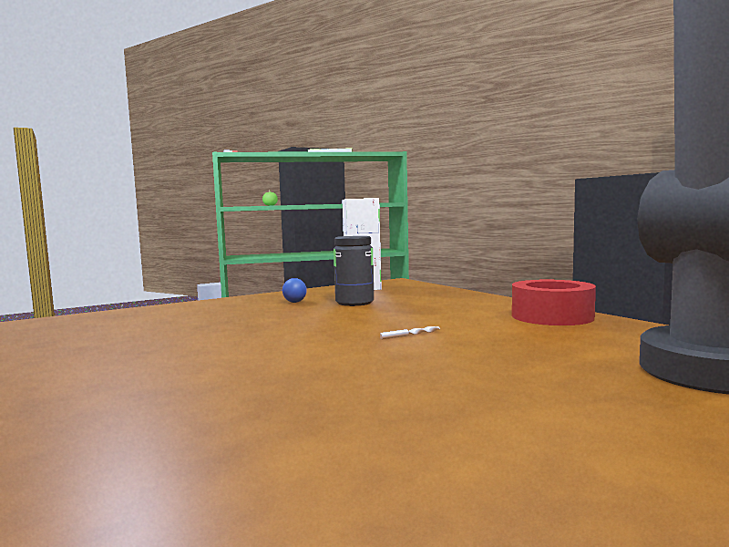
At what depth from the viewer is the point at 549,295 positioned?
70.1 centimetres

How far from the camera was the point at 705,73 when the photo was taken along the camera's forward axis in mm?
429

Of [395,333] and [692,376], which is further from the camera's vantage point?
[395,333]

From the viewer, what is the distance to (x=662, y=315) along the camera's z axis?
2.143 m

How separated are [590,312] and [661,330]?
0.191 metres

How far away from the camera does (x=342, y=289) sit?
884 mm

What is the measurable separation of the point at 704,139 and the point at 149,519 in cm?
50.7

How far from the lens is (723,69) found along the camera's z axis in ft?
1.380

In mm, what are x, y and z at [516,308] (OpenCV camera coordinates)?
(222, 51, 745)

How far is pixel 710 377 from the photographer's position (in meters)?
0.438

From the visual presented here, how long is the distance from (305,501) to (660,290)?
2.247 m

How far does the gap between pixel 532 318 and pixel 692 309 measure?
0.859ft

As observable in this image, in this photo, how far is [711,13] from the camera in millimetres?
419

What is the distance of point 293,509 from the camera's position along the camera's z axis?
0.938ft

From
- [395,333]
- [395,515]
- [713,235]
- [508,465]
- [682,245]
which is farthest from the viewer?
[395,333]

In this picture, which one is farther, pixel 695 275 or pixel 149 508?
pixel 695 275

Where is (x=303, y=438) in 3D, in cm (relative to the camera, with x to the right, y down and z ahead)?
(-4.5, 12.1, 37.5)
